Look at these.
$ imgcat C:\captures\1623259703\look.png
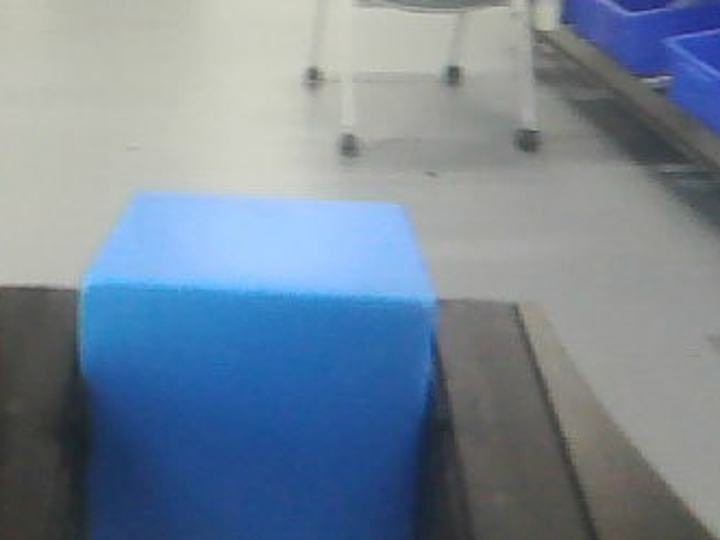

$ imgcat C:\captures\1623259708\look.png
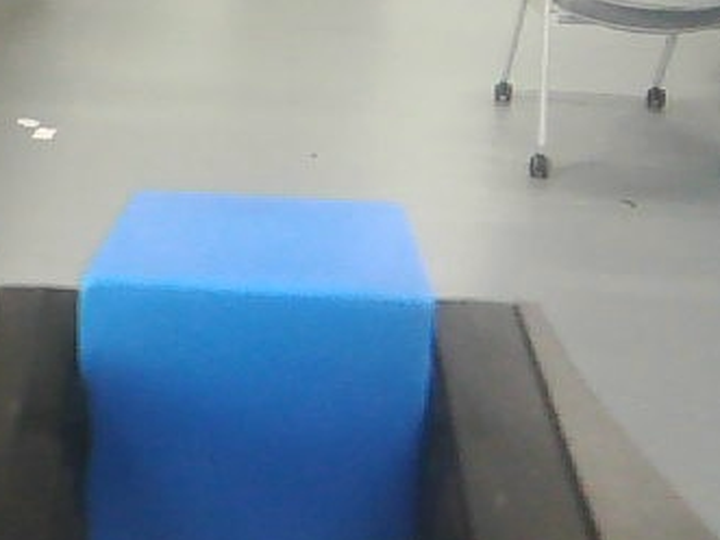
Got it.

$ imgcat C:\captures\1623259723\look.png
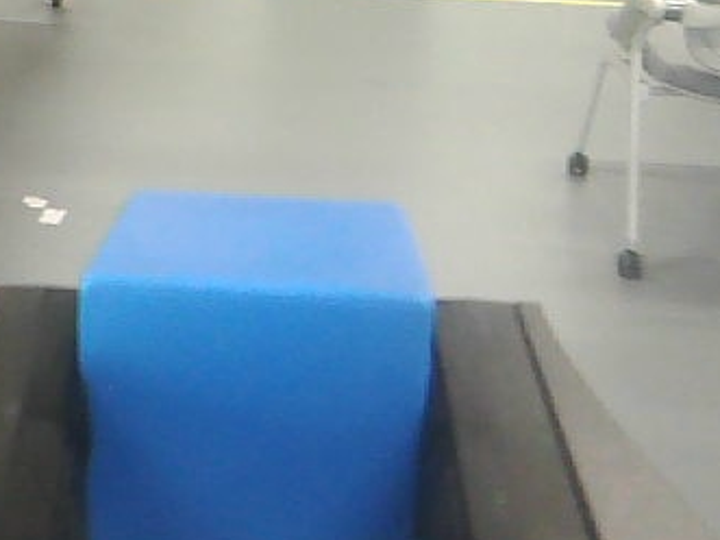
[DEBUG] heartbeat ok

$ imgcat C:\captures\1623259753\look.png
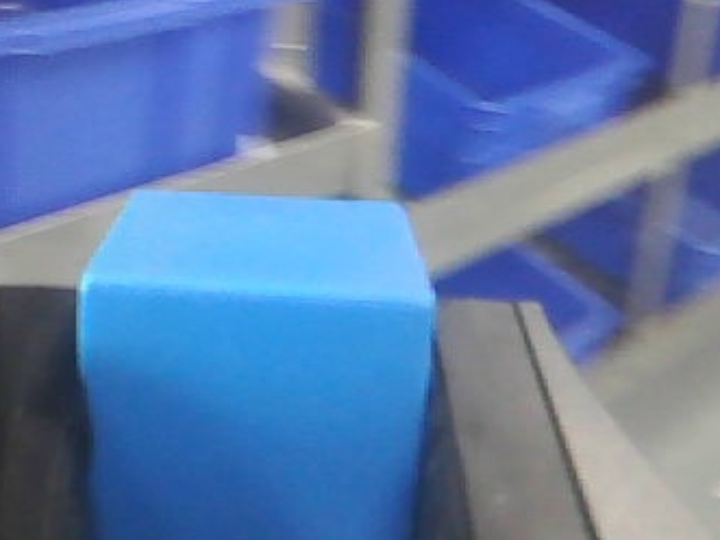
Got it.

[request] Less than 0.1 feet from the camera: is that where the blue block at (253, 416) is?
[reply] no
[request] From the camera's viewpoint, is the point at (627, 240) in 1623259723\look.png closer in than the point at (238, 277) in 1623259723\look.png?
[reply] no
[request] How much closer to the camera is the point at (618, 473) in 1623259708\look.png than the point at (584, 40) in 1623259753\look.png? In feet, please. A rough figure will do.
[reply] 4 feet
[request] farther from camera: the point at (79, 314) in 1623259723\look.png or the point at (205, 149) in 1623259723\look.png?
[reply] the point at (205, 149) in 1623259723\look.png
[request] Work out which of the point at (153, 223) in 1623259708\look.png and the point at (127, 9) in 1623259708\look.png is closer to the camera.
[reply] the point at (153, 223) in 1623259708\look.png
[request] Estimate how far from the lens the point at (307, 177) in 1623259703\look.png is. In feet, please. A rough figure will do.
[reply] 8 feet
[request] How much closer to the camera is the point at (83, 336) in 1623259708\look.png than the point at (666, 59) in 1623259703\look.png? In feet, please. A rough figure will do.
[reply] 8 feet
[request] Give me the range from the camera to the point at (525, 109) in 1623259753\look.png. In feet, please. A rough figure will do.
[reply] 4 feet
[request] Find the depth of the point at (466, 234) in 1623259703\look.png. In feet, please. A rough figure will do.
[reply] 8 feet
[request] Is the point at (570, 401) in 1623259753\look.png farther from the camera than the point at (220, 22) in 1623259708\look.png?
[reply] no
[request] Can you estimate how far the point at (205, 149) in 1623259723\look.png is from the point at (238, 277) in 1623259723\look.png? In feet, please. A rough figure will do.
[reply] 8 feet
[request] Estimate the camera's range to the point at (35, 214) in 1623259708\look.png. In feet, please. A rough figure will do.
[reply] 7 feet
